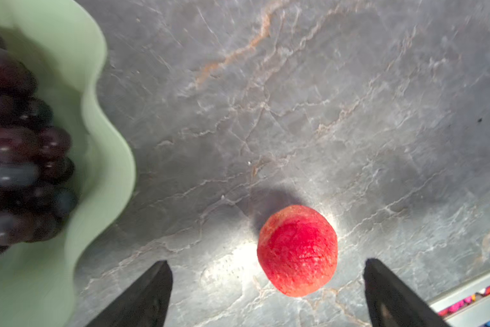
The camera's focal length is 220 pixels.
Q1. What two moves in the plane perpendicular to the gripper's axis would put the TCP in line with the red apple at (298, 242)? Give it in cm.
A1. 2.4 cm right; 2.2 cm down.

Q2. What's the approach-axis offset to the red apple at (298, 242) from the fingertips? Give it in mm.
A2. 36 mm.

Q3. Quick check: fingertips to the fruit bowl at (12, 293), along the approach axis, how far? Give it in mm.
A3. 19 mm.

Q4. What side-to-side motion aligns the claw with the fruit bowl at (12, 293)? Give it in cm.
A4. 14.6 cm left.

